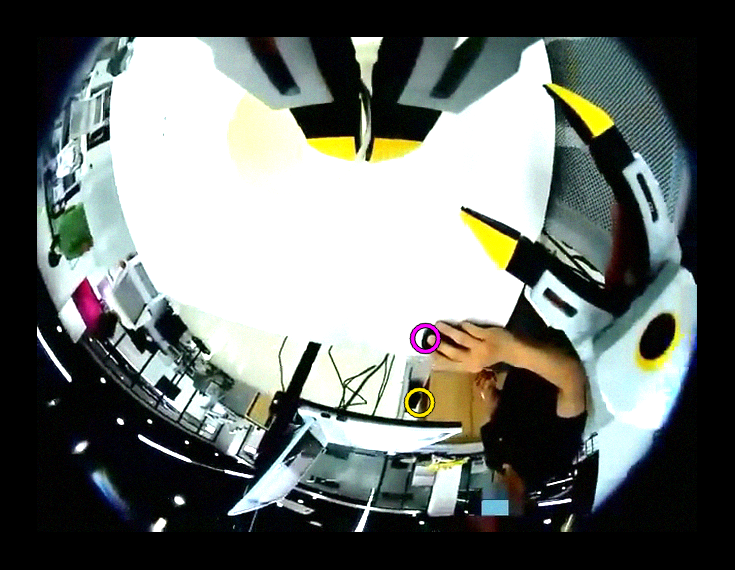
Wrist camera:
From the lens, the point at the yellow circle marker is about one hundred seventy-one centimetres away.
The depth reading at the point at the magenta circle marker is thirty-two centimetres.
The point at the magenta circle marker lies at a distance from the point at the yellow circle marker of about one hundred eighty-six centimetres.
